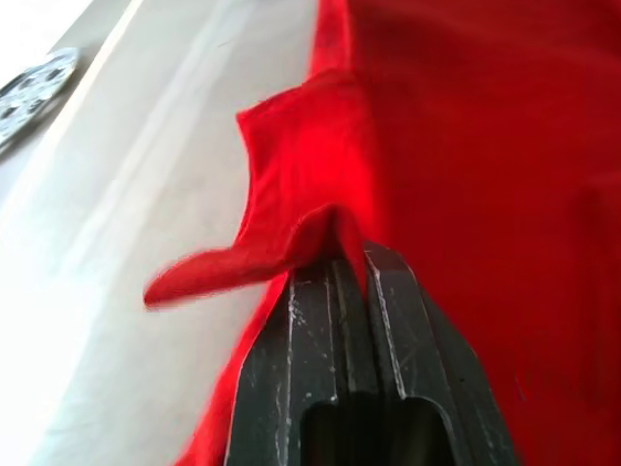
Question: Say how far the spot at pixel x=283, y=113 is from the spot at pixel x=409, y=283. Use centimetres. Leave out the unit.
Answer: 14

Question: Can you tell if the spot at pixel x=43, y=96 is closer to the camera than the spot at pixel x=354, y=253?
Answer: No.

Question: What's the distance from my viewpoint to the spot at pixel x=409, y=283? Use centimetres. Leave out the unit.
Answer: 7

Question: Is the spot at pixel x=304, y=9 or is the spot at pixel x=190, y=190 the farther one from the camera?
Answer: spot at pixel x=304, y=9

